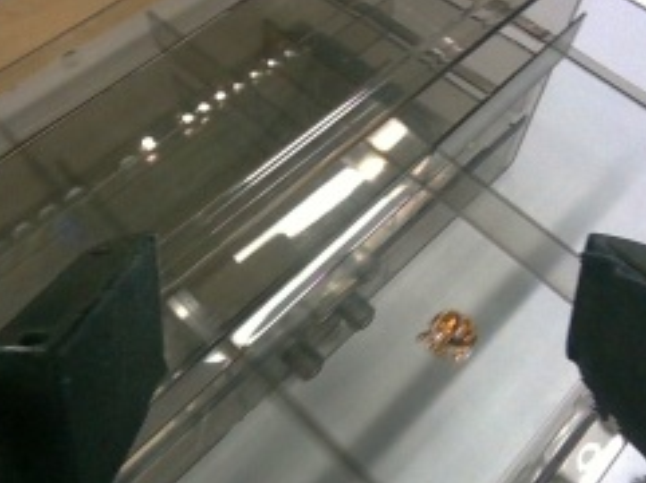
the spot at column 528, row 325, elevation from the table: 0mm
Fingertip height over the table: 112mm
